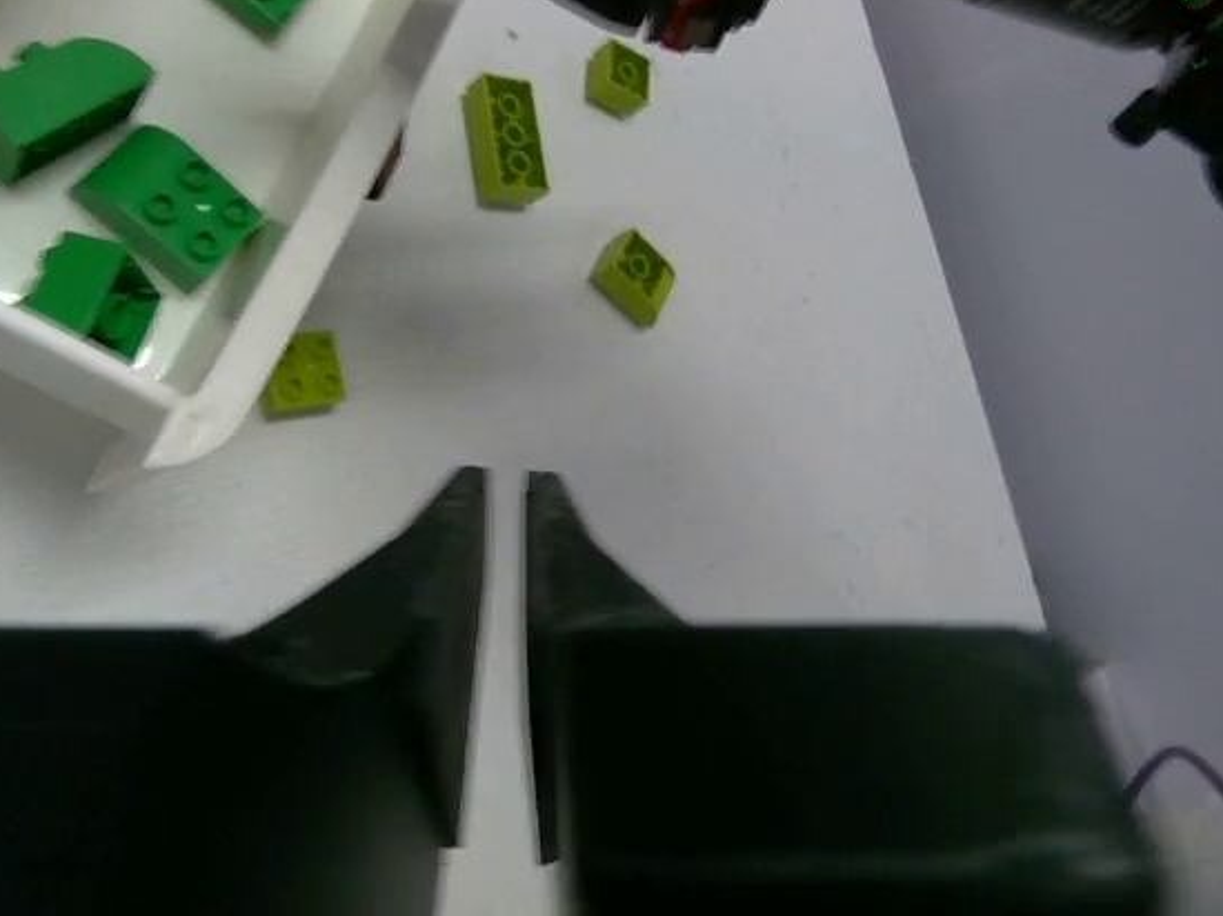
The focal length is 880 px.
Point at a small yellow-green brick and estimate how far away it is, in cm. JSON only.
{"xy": [501, 121], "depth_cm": 46.0}
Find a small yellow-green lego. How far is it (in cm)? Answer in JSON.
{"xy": [634, 276], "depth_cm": 48.9}
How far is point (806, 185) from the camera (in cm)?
63.3
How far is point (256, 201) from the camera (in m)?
0.308
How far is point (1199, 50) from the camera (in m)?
0.195
